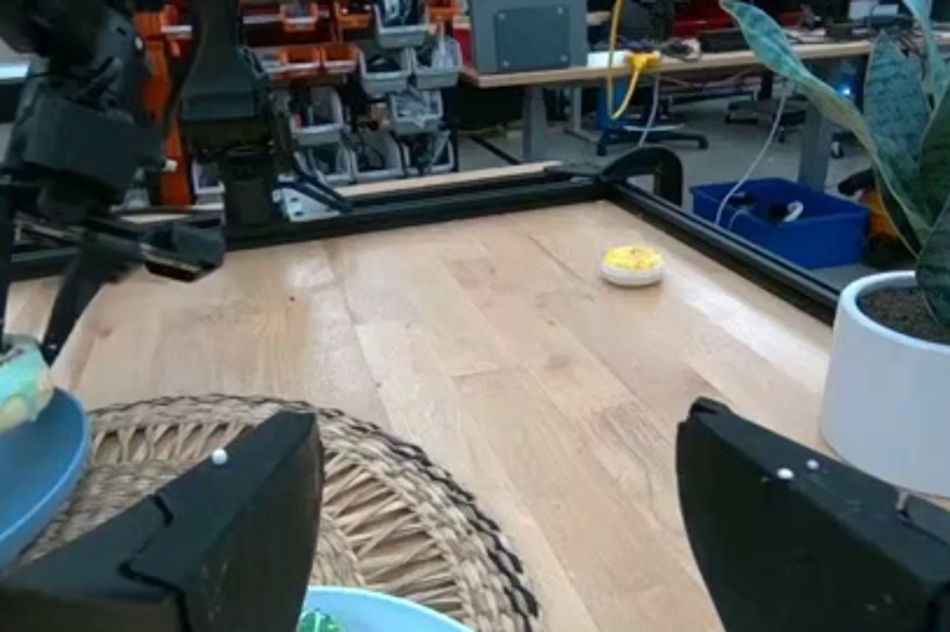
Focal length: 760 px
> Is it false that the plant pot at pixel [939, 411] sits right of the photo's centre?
No.
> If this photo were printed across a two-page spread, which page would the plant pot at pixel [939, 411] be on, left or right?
Right.
